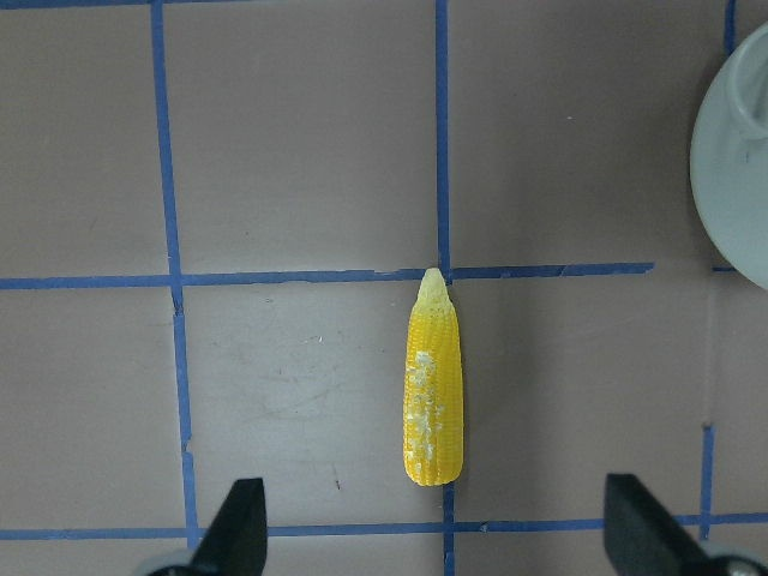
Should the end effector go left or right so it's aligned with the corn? right
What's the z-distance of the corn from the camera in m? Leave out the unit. 0.475
